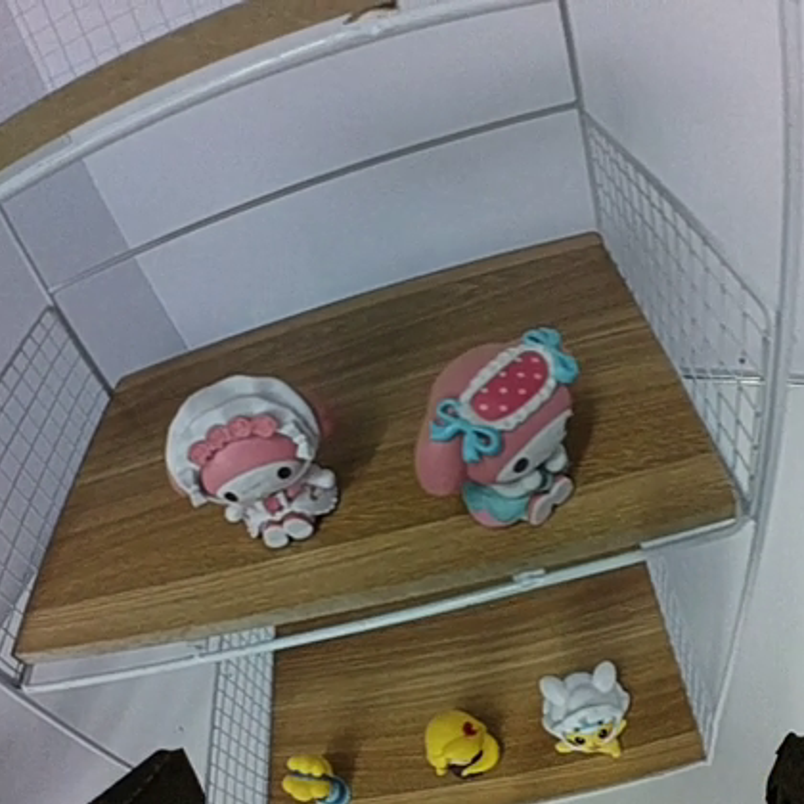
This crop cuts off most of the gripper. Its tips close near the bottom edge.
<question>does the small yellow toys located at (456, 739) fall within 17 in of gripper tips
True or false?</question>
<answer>True</answer>
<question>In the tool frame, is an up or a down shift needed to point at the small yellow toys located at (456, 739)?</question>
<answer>Down</answer>
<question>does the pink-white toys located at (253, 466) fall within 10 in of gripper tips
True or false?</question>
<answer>True</answer>
